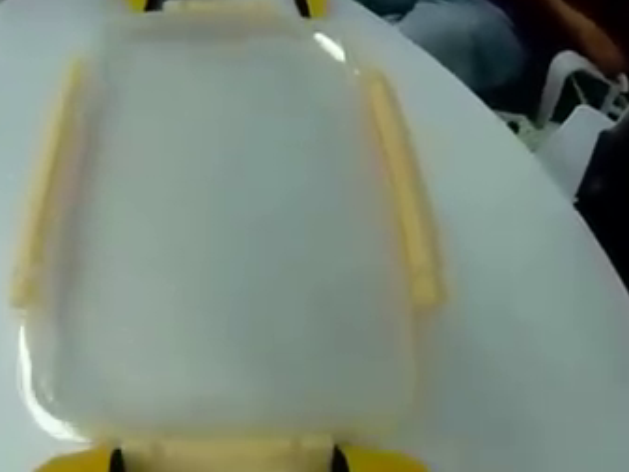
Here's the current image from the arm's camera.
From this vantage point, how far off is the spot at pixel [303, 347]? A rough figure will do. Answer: 13 cm
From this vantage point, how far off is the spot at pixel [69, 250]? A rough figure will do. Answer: 13 cm
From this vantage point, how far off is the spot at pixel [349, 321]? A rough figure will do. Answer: 14 cm
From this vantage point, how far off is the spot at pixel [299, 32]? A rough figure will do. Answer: 21 cm
